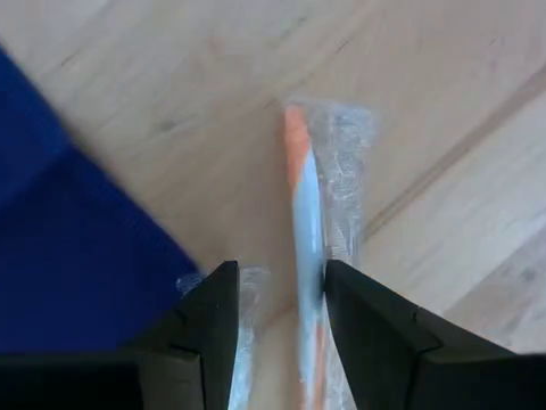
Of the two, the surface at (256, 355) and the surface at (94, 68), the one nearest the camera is the surface at (94, 68).
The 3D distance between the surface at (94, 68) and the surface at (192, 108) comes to 2.6 centimetres.
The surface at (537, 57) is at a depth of 11.8 centimetres.
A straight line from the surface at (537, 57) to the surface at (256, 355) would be 12.7 centimetres long.
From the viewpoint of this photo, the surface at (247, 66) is 9.8 centimetres away.
